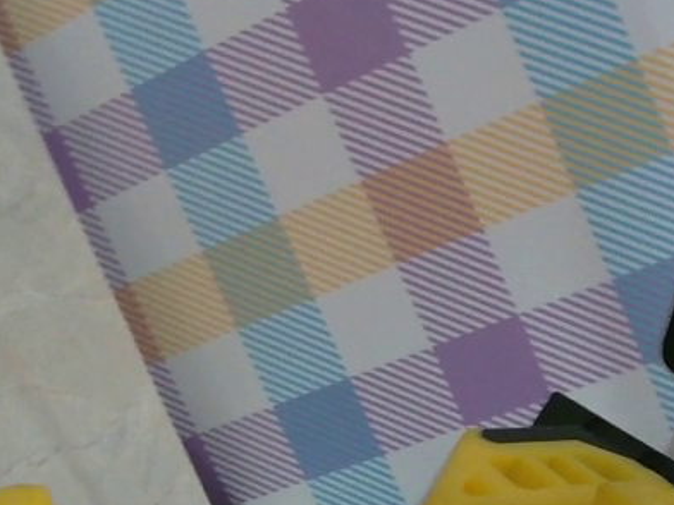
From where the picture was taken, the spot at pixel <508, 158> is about 62.4 centimetres away.
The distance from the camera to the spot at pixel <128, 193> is 68.5 centimetres.
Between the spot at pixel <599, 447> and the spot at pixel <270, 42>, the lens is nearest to the spot at pixel <599, 447>.
